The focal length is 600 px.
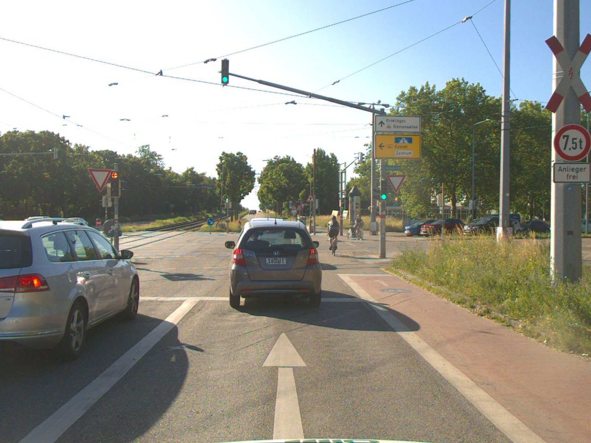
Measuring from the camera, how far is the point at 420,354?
23.9ft

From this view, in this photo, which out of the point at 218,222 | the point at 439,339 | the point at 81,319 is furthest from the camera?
the point at 218,222

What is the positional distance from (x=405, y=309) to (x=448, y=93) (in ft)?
218

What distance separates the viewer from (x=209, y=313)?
9995 mm

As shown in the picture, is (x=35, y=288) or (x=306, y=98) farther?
(x=306, y=98)

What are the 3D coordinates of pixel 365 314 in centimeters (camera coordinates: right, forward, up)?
(118, 1000, -149)

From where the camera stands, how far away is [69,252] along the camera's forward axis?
6.27 metres

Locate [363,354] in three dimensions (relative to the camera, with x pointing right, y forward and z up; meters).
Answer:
(0.80, 7.06, -1.51)

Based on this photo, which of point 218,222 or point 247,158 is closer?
point 218,222

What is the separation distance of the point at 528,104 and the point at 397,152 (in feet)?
193

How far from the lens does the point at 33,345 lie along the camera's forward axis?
5.82 m

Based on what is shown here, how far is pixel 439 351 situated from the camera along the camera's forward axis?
7.32 m

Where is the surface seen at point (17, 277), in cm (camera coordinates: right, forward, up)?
(-269, 580, -51)

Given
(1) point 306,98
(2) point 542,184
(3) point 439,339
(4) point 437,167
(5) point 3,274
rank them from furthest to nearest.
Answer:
(2) point 542,184 → (4) point 437,167 → (1) point 306,98 → (3) point 439,339 → (5) point 3,274

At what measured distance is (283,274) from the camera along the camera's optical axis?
33.0 feet

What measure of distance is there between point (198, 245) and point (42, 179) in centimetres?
5259

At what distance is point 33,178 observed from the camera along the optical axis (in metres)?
78.0

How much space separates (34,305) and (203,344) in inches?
91.8

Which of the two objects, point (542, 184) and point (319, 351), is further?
point (542, 184)

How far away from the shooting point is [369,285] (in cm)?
1434

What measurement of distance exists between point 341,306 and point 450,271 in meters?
4.21

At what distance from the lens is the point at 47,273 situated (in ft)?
19.7

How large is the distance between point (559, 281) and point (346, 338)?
3.59 meters
